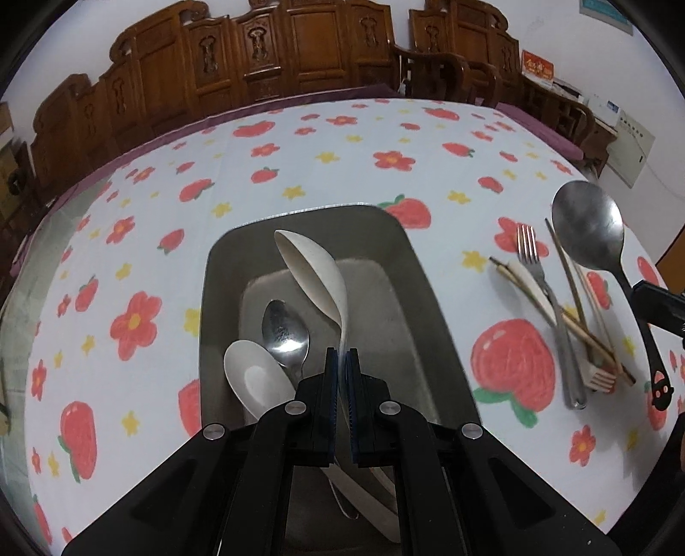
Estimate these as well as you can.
[INFO] point [316, 147] / point [169, 445] distance (mm): 377
[INFO] dist point [529, 129] to point [455, 125] (mm): 656
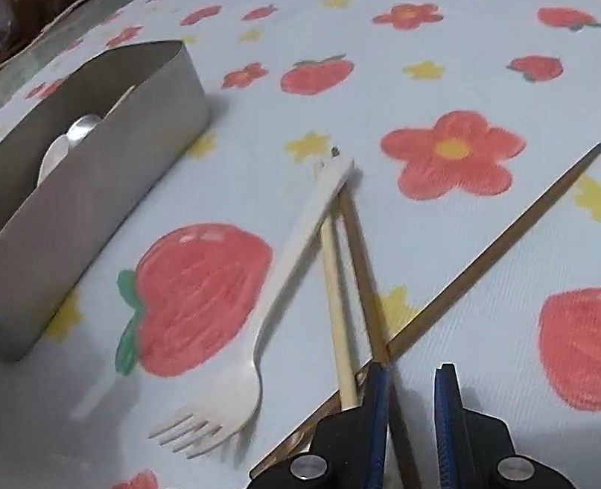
[INFO] point [288, 65] / point [573, 135] distance (mm): 201
[INFO] dist point [534, 81] to point [451, 237] (mm): 132
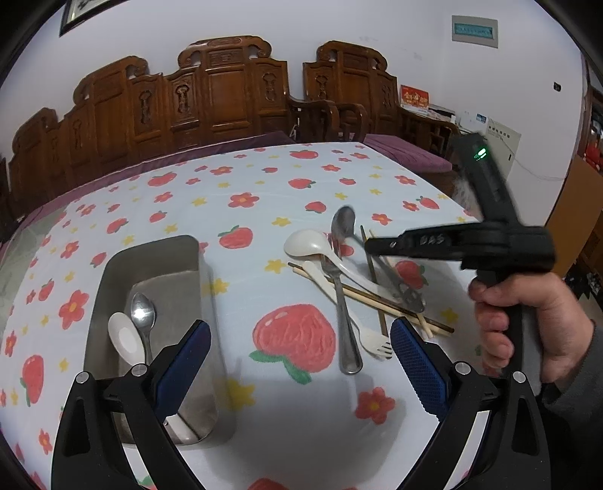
[INFO] point [359, 256] / point [449, 337] distance (mm): 155
[INFO] dist point [250, 190] to point [302, 185] (mm): 102
